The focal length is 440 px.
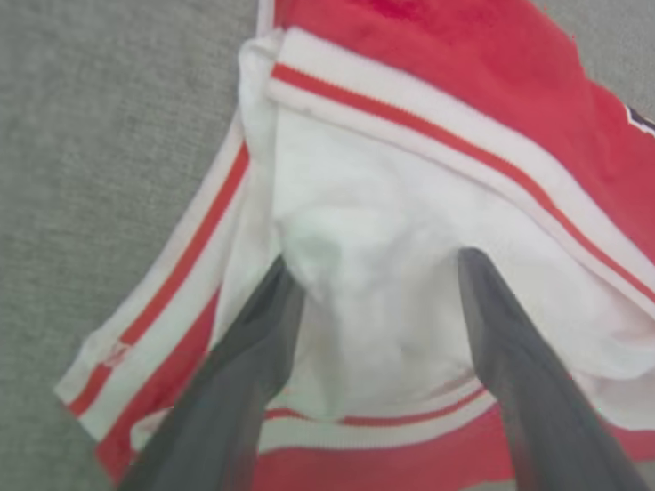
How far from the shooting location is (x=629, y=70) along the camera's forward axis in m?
0.189

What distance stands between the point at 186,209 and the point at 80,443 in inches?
2.33

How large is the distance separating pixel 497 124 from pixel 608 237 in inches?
2.16

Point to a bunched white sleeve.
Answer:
[384,279]

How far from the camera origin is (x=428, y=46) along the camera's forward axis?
0.378 feet

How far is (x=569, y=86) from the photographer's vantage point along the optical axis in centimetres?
13.5

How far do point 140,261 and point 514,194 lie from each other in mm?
101

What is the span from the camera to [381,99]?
11.2 centimetres

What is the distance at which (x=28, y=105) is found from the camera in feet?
0.351

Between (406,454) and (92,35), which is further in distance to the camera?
(406,454)

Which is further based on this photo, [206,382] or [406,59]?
[406,59]

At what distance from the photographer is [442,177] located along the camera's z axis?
0.385ft

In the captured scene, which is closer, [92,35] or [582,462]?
[582,462]

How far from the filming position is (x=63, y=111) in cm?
10.9

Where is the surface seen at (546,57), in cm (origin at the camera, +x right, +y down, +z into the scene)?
(7.0, -6.1, 13.0)

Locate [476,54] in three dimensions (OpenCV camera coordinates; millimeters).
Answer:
(43, -57, 122)

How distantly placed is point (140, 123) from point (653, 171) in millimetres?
196

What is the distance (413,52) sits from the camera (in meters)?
0.113
